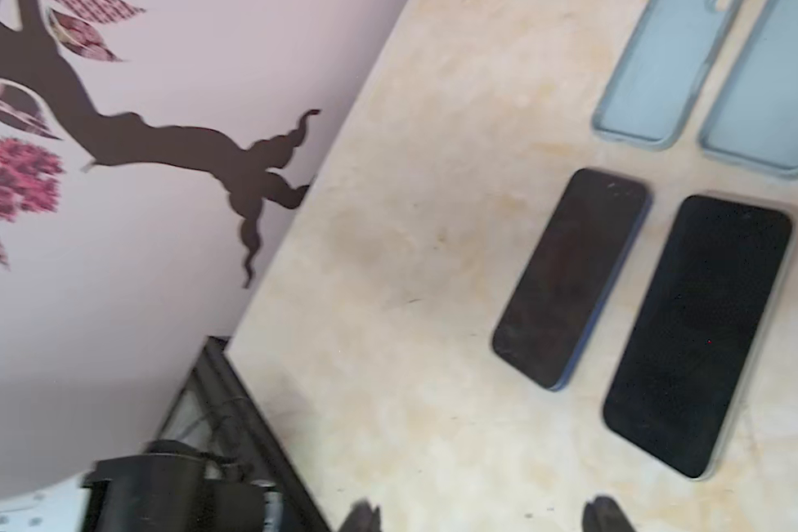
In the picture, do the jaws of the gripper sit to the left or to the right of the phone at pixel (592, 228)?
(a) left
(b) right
(a) left
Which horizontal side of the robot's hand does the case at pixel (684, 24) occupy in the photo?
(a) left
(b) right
(b) right
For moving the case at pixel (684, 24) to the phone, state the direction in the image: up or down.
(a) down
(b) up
(a) down
